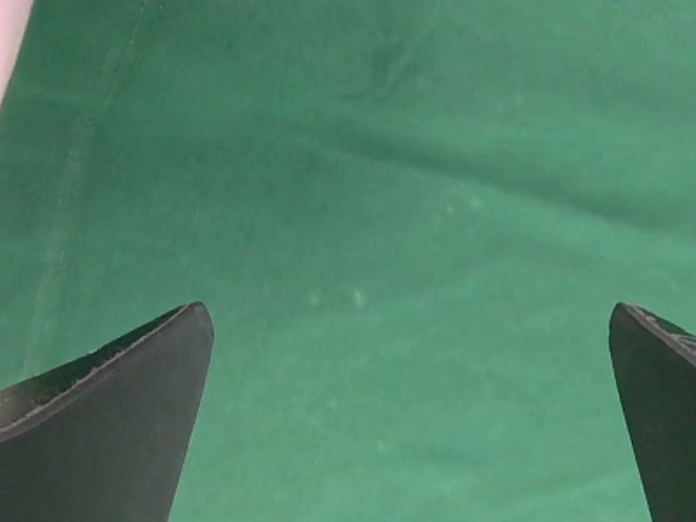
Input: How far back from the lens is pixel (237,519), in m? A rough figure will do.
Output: 0.20 m
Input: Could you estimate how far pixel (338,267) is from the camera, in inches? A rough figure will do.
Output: 7 in
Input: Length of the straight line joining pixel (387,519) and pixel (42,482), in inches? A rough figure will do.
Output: 6 in
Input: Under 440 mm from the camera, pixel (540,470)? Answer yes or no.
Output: yes
